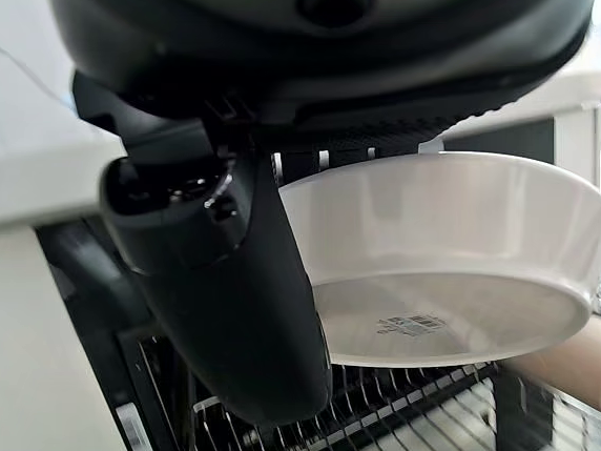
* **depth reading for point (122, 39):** 0.04 meters
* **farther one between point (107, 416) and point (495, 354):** Point (107, 416)
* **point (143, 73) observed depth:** 0.05 meters
